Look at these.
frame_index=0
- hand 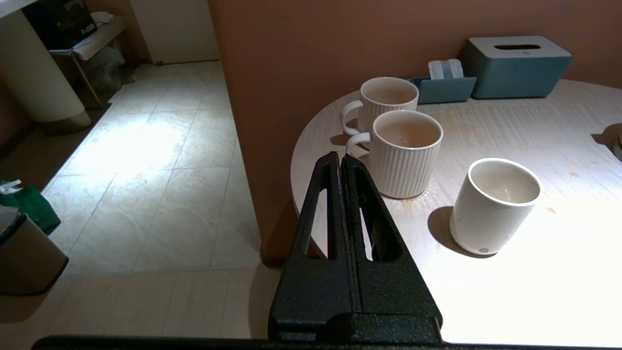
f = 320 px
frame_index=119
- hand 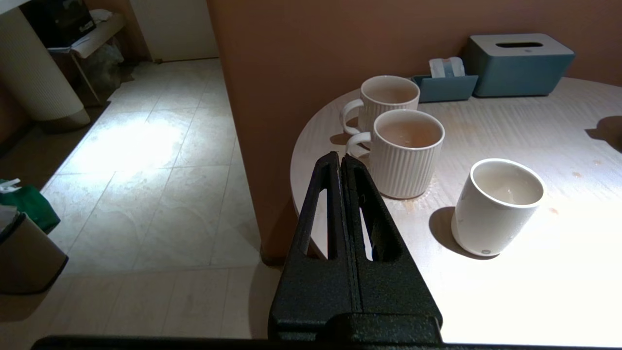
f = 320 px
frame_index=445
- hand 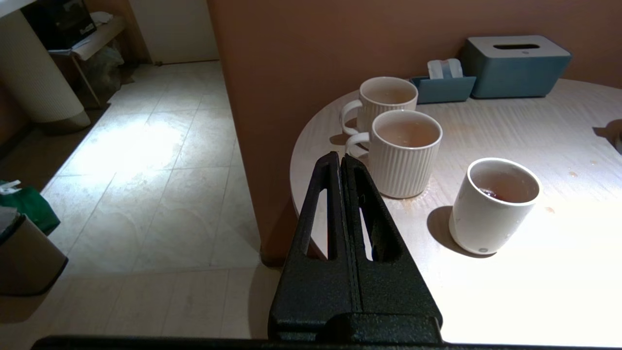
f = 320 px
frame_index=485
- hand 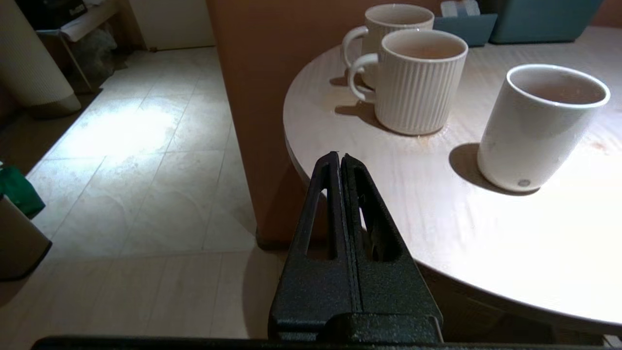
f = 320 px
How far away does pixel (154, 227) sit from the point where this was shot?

1.21 m

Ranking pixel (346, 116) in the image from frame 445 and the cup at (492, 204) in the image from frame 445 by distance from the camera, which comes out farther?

Pixel (346, 116) in the image from frame 445

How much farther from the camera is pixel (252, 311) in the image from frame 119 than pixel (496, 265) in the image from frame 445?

0.71 m

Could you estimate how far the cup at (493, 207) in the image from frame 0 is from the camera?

0.33 m

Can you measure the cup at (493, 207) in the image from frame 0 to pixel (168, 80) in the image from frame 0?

2.51 m

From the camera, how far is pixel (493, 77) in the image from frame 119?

0.63 m

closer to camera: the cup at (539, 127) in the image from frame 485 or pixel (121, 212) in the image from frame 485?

The cup at (539, 127) in the image from frame 485

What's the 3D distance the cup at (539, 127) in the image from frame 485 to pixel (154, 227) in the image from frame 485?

1.27 m

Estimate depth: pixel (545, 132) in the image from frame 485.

0.26 m

